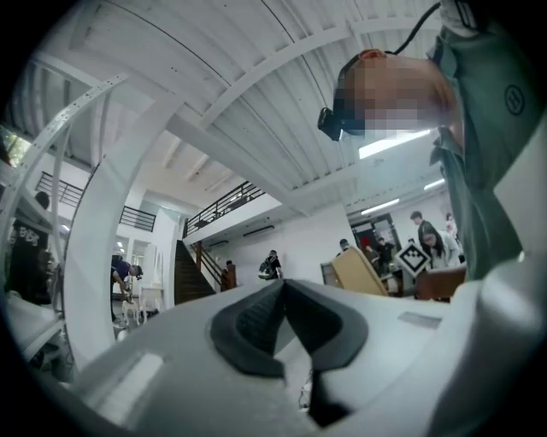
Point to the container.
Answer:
[357,271]

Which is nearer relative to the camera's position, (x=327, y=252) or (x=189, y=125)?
(x=189, y=125)

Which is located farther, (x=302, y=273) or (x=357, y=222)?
(x=357, y=222)

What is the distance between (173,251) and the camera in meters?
2.155

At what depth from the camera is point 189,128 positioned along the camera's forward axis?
1062mm

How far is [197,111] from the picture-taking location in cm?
110.9

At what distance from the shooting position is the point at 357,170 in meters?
2.198

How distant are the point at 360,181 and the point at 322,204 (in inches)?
50.61

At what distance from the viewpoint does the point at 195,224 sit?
5.597 metres

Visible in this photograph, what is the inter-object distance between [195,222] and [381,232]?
898.2 centimetres

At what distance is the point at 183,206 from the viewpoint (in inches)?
262.68

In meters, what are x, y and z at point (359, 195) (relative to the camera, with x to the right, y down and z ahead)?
(2.585, -0.674, 3.639)

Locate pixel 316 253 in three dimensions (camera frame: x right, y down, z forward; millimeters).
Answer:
(1135, 1044, 3567)

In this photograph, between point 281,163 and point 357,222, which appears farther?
point 357,222

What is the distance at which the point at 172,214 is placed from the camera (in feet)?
21.386

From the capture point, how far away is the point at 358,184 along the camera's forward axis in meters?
3.091

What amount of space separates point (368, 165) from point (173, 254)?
407.3 cm

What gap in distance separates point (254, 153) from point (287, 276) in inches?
135.38
